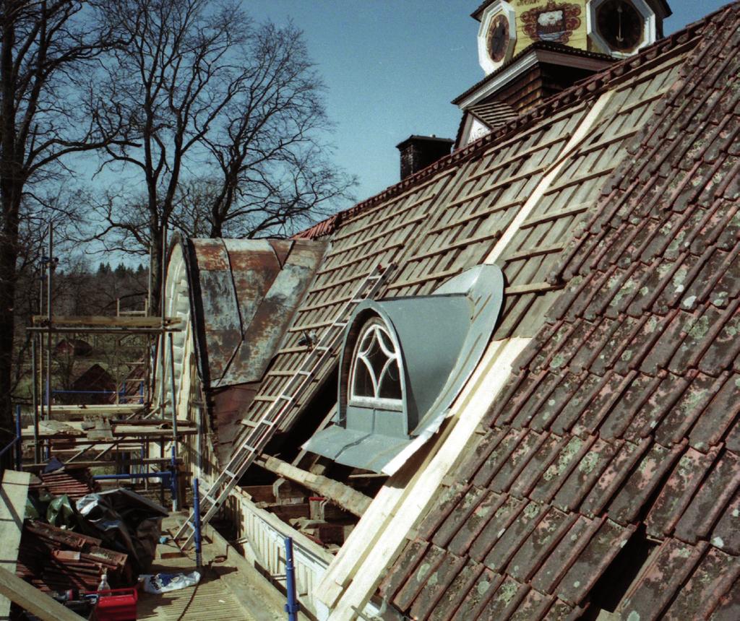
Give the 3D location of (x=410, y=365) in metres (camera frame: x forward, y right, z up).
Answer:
(6.53, 0.34, -0.46)

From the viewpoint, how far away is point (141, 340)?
48.6m

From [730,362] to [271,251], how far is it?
12.6m

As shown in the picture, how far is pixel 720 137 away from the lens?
5828mm

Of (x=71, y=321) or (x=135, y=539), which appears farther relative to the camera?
(x=71, y=321)

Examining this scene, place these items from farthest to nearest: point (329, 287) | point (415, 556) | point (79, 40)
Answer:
1. point (79, 40)
2. point (329, 287)
3. point (415, 556)

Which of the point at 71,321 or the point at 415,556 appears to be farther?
the point at 71,321

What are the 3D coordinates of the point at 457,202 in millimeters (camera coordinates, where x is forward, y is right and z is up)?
(10461, 1198, 1474)

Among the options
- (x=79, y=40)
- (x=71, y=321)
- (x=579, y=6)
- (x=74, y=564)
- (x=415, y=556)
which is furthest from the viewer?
(x=579, y=6)

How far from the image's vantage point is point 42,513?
39.3 ft

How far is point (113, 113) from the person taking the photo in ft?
94.3

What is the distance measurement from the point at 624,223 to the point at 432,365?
6.39ft

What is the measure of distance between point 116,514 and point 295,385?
3879 millimetres

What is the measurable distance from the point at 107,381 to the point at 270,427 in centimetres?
4084

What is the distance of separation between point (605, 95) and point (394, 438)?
478cm

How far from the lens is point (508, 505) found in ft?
15.1

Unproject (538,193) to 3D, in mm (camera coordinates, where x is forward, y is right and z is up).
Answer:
(8227, 1803, 1253)

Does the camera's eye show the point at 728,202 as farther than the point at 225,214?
No

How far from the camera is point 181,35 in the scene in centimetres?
3192

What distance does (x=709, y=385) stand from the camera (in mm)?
4016

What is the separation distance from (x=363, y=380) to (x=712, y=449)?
4.37 m

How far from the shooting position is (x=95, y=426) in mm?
18453

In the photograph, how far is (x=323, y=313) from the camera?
42.8ft
